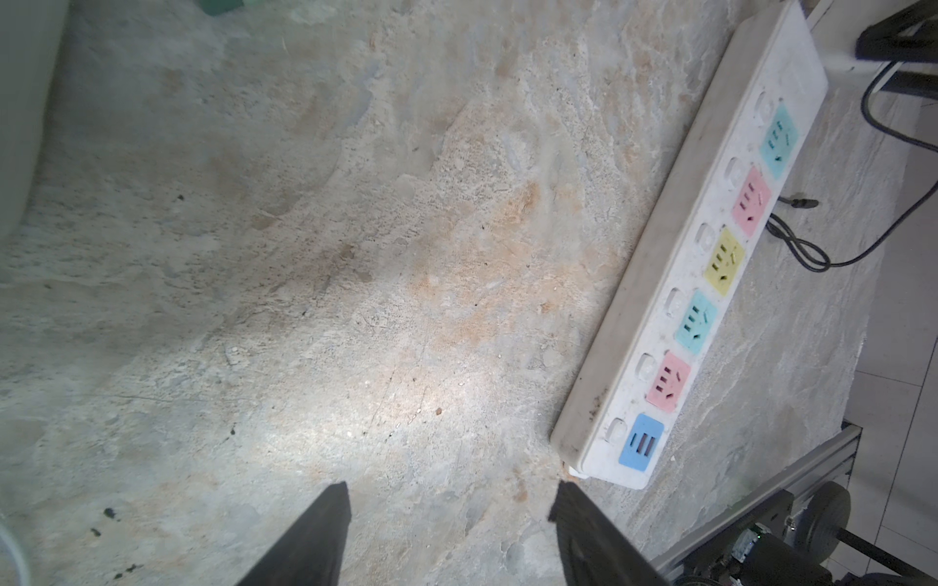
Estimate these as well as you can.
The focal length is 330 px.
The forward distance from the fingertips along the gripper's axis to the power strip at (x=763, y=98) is 186 mm.
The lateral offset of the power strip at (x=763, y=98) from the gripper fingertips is 201 mm to the right.
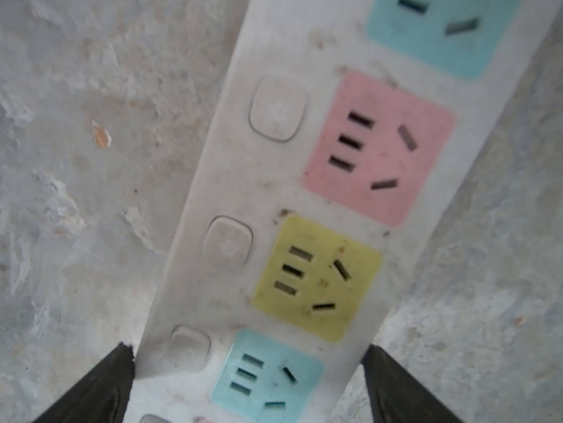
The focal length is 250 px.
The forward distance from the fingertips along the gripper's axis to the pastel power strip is 11 mm.
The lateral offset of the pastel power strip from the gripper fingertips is 29 mm to the right.
